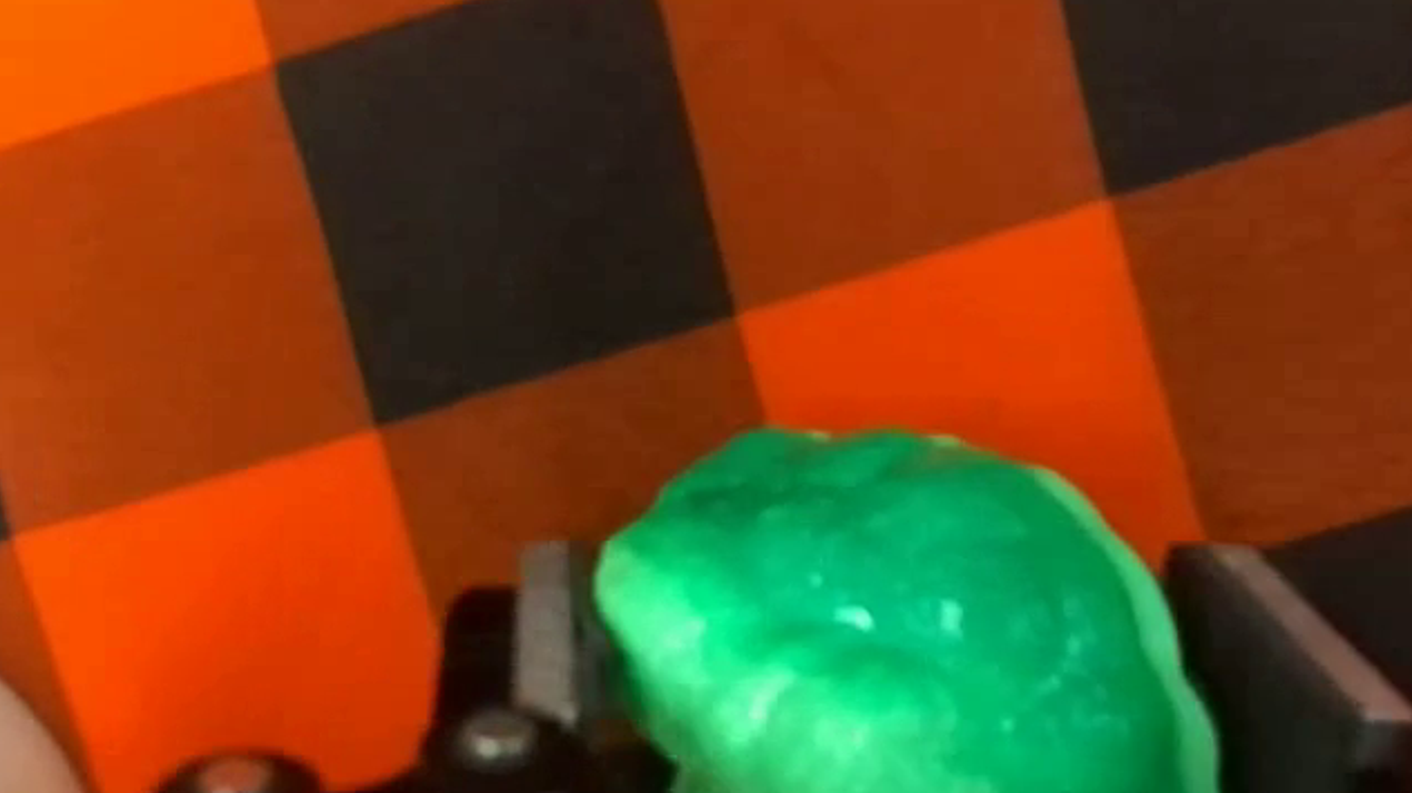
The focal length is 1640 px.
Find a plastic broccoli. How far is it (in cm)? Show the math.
Location: (883, 610)
Edge pixels: (679, 765), (1167, 619)
Span in pixels = √((1167 - 679)² + (765 - 619)²) = 509 px
True span ≈ 4.3 cm
Distance = focal length · true span / span in pixels = 1640 · 4.3 / 509 = 13.9 cm
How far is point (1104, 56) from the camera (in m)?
0.170
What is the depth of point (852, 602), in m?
0.135
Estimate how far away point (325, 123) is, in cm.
17.1
